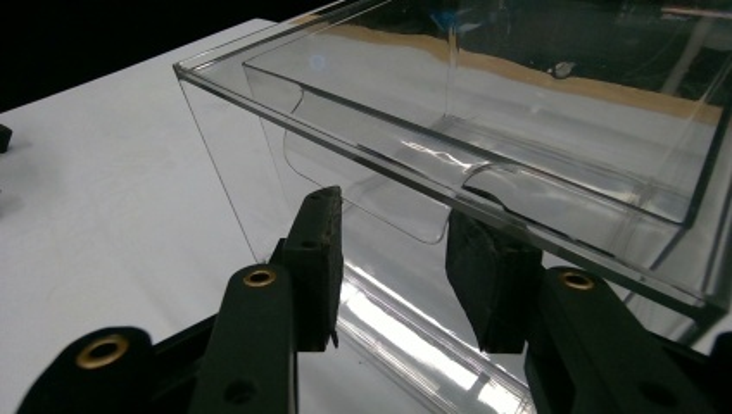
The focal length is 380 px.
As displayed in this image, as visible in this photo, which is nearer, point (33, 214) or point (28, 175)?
point (33, 214)

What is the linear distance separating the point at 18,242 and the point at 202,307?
0.486 ft

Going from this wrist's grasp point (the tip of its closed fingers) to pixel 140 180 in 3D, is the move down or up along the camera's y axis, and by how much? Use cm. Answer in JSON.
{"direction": "up", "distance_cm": 2.6}

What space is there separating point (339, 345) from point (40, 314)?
0.526 ft

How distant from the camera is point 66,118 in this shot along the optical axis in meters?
0.359

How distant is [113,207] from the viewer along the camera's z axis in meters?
0.255

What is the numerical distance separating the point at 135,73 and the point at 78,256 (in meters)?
0.285

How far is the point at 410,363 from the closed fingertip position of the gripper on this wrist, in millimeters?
81

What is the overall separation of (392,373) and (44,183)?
296 mm

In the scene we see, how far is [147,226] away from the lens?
23.8 cm

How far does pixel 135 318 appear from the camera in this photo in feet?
0.624

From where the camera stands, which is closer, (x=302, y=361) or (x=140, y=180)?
(x=302, y=361)

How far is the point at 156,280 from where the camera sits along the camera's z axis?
20.7cm

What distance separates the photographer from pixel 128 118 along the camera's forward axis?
0.347 metres

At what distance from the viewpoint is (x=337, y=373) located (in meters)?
0.162

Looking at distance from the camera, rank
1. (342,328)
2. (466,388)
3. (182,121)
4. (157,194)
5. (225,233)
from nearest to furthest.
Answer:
(466,388)
(342,328)
(225,233)
(157,194)
(182,121)

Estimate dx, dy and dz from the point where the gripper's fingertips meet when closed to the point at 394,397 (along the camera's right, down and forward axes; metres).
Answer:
(0.003, 0.072, 0.041)

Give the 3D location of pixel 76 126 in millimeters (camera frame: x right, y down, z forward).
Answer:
(-266, -74, 344)

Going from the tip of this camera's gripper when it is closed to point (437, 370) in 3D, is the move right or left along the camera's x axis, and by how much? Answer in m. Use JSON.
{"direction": "right", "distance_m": 0.022}

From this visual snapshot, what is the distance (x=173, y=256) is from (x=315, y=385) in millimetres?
118

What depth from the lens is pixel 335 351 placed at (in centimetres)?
17.0

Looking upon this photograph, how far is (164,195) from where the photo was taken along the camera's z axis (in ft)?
0.854

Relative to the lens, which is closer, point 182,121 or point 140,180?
point 140,180

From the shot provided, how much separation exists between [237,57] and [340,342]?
12.8 cm

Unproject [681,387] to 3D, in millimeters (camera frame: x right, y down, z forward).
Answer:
(41, 23, 48)

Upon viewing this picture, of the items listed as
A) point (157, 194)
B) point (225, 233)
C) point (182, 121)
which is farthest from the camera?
point (182, 121)

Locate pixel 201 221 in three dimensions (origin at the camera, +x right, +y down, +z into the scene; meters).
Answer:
(-0.104, 0.010, 0.238)
